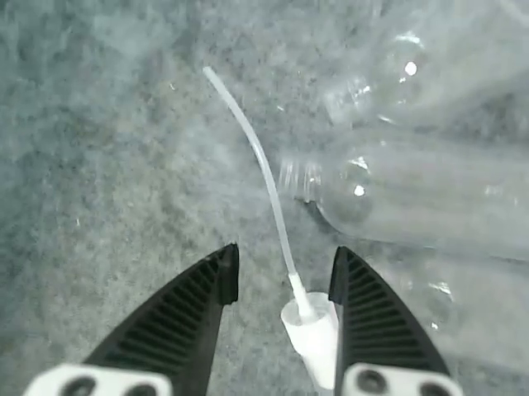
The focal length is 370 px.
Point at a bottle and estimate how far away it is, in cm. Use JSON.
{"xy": [388, 183], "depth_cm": 15.8}
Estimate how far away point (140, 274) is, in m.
0.17
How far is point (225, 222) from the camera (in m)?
0.17
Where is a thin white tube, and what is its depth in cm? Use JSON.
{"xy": [223, 91], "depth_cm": 15.4}
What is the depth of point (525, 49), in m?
0.14
